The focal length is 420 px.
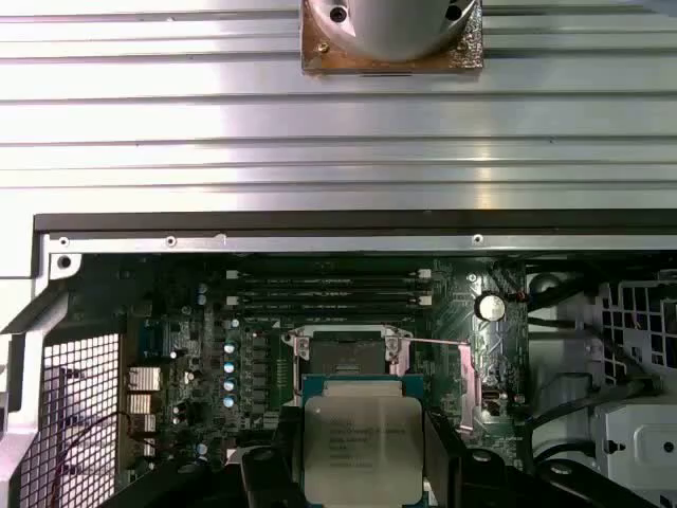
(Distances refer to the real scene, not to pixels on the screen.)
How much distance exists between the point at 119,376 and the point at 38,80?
28.3 centimetres

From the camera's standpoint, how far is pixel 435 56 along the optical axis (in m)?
0.358

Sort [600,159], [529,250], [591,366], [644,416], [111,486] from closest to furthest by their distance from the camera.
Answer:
[529,250] < [644,416] < [111,486] < [591,366] < [600,159]

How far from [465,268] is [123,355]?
0.267 m

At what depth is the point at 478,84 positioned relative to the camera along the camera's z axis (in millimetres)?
367

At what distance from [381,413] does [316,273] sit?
194 millimetres

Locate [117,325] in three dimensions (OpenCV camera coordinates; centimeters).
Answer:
(-15.7, 4.7, 29.5)

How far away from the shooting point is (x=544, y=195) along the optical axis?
0.358 metres

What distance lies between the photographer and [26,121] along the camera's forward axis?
1.228 feet

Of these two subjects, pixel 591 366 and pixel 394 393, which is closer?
pixel 394 393

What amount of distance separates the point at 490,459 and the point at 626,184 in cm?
34.9

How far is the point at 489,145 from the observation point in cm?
36.4

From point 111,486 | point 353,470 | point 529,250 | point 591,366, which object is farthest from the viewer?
point 591,366

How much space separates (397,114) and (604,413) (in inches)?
10.71

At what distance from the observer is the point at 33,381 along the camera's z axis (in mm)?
202

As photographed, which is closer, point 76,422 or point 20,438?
point 20,438

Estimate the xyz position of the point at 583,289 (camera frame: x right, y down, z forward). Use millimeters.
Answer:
(201, 25, 341)

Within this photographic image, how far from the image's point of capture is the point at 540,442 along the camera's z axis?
13.17 inches

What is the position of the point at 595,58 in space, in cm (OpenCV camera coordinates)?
(22.8, -17.8, 36.7)

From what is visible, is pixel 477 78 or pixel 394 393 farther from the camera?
pixel 477 78

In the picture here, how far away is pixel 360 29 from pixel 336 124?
0.252 feet

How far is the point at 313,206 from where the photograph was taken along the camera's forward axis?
0.360 meters

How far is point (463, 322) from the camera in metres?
0.330
